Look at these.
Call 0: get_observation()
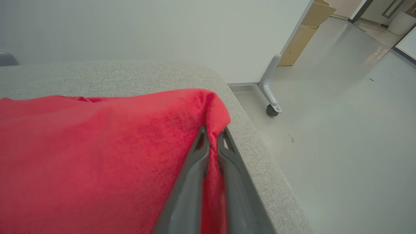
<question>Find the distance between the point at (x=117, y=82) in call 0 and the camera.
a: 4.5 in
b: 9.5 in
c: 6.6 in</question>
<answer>b</answer>
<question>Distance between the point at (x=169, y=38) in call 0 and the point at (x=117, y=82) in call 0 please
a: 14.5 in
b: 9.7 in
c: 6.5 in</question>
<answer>a</answer>
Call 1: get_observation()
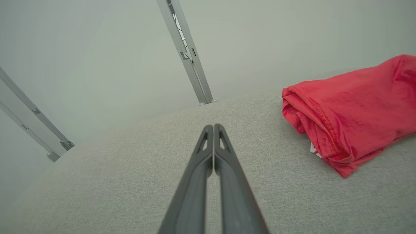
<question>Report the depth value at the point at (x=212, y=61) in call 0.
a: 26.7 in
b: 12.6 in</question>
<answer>a</answer>
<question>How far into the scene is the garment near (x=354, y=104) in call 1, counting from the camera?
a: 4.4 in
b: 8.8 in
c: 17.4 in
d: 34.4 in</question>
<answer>b</answer>
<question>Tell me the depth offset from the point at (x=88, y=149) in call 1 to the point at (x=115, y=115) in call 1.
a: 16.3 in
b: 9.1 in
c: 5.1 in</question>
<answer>a</answer>
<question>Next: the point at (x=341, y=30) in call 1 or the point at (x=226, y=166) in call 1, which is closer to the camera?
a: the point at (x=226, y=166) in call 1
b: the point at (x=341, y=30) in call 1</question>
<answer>a</answer>
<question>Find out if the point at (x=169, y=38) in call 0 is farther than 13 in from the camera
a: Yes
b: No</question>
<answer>a</answer>
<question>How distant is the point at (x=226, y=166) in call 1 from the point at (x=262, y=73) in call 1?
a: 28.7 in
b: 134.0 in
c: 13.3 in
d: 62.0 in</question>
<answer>a</answer>
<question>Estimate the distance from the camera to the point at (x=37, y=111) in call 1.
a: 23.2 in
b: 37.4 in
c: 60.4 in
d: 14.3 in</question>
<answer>b</answer>
